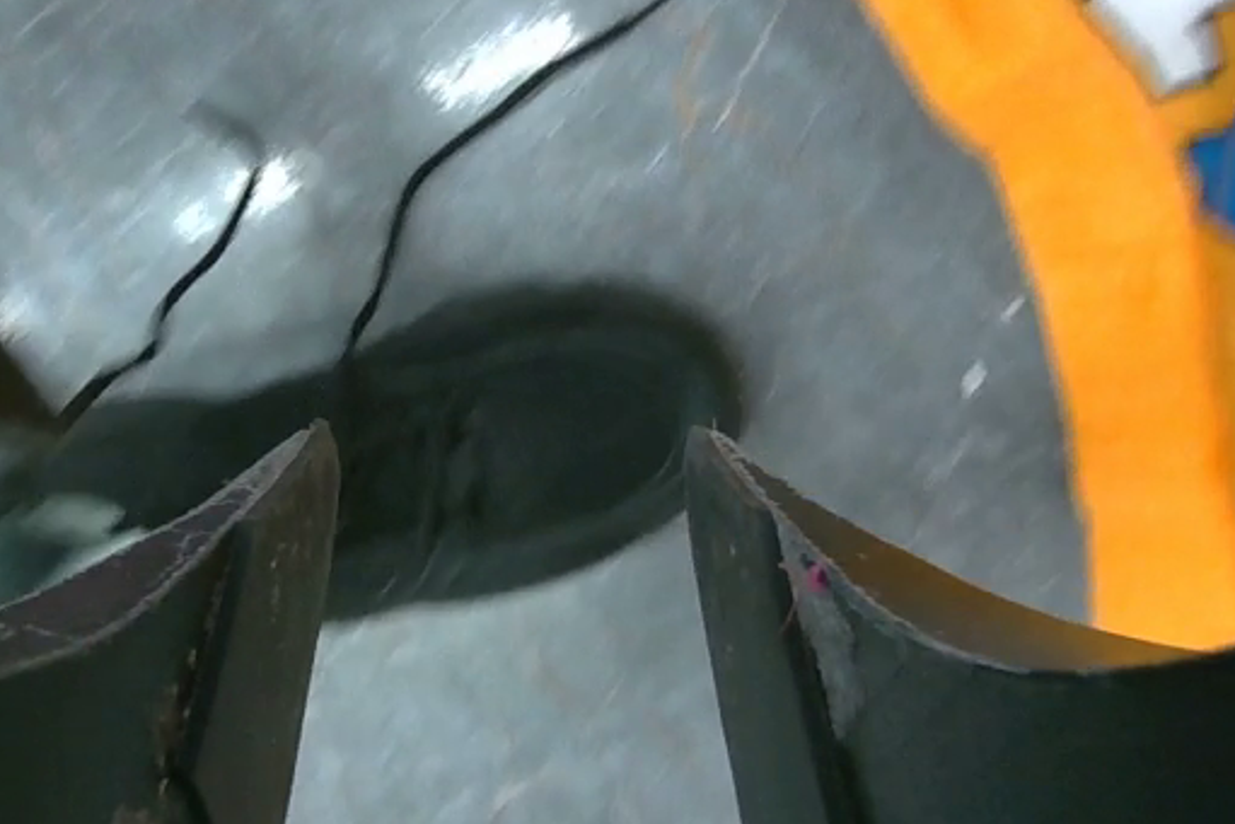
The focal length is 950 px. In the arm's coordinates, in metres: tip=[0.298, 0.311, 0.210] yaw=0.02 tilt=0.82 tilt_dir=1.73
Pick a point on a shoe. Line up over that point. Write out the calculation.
Shoe: at (513, 428)
Spot straight below the gripper: (580, 367)
Gap right in the picture ≈ -0.018 m
Gap up in the picture ≈ -0.017 m
Picture right, in the arm's axes = (cos(yaw), sin(yaw)) = (cos(0.02), sin(0.02)) = (1.000, 0.020)
Picture up, in the arm's axes = (-sin(yaw), cos(yaw)) = (-0.020, 1.000)
Move = gap right * picture right + gap up * picture up = -0.018 * (1.000, 0.020) + (-0.017) * (-0.020, 1.000) = (-0.018, -0.017) m
Target = tip + move = (0.298, 0.311) + (-0.018, -0.017) = (0.280, 0.294) m
Distance to move = sqrt((-0.018)^2 + (-0.017)^2) = 0.025 m
Lined up already (within 0.02 m)? 0.025 >= 0.02, so no
